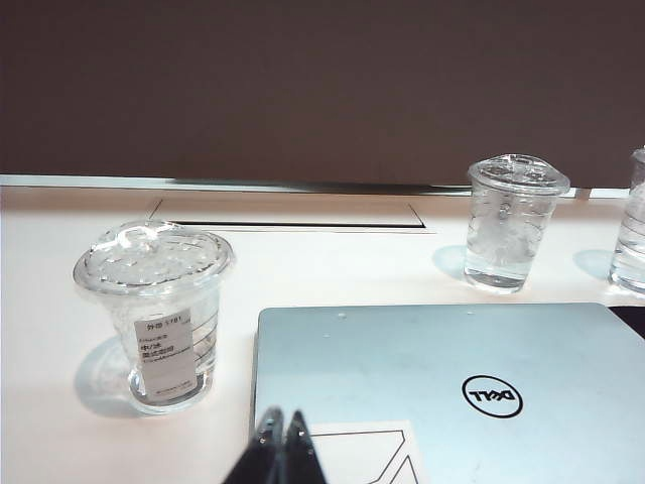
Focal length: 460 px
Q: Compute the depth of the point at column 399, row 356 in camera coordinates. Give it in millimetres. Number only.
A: 354
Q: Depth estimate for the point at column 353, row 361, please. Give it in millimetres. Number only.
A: 346
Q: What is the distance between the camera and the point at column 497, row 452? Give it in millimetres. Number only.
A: 279
